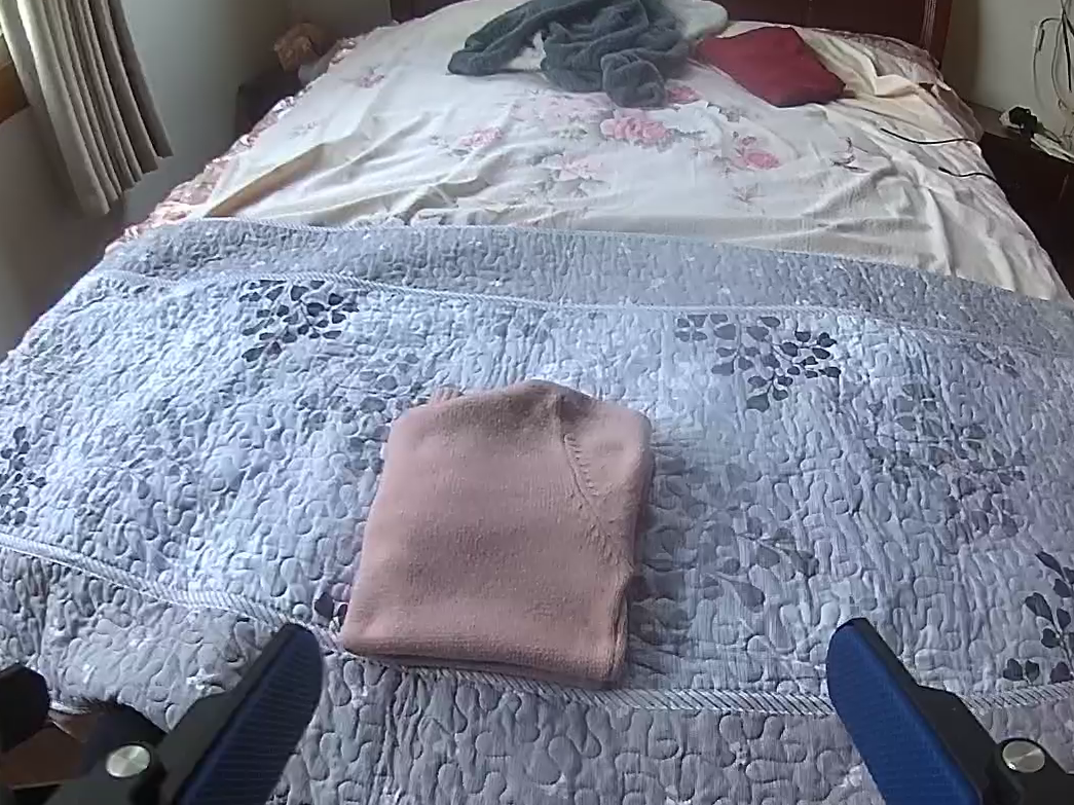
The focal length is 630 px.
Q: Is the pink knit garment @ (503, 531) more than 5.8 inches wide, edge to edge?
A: yes
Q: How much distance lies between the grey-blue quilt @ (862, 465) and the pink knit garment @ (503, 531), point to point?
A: ~13.7 inches
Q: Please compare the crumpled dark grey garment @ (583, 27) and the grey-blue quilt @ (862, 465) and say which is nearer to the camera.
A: the grey-blue quilt
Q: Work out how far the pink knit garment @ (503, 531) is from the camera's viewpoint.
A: ~19.2 inches
